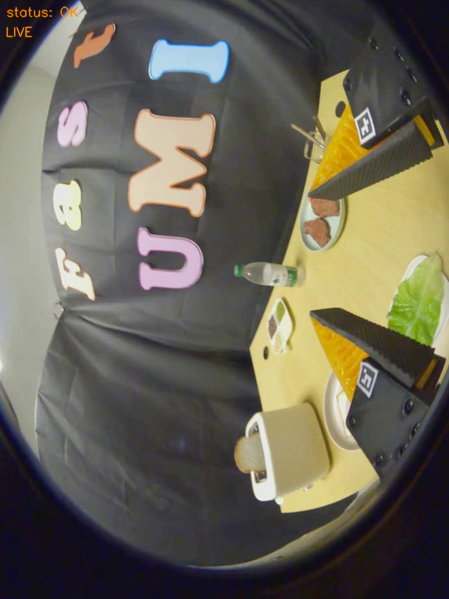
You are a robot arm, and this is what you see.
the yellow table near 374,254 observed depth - 30.3 centimetres.
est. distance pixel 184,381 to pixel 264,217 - 88.2 centimetres.
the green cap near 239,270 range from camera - 55.9 centimetres.
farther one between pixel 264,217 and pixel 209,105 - Pixel 264,217.
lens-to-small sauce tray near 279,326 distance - 68.4 centimetres.
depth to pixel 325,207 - 43.2 centimetres.
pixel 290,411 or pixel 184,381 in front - Pixel 290,411.
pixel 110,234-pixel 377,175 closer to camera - Pixel 377,175.
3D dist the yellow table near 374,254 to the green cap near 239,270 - 37.7 centimetres.
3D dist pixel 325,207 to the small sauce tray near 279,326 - 40.4 centimetres.
